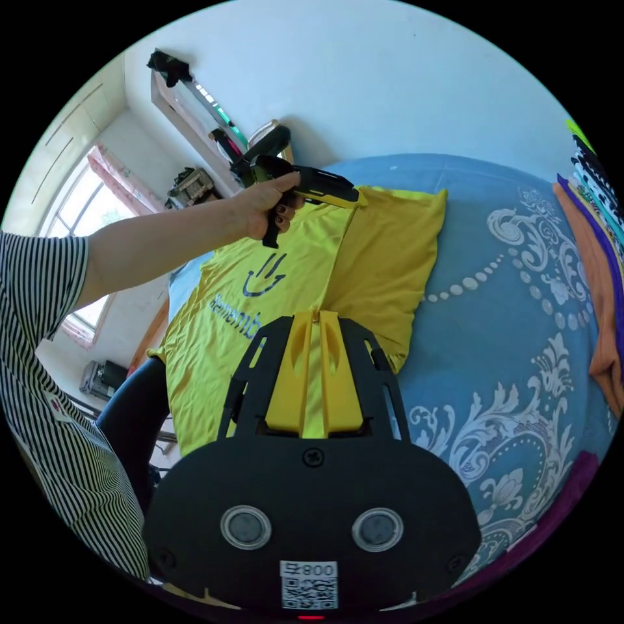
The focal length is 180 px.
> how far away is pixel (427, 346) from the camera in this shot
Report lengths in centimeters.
The depth is 22.9 cm.
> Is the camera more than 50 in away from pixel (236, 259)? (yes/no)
no
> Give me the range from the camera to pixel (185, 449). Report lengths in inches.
I'd estimate 12.2 in.
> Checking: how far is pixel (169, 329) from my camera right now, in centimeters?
I'd estimate 69.8 cm.
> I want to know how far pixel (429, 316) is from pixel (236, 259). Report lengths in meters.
approx 0.725 m
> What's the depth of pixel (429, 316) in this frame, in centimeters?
It's 24.8 cm away.
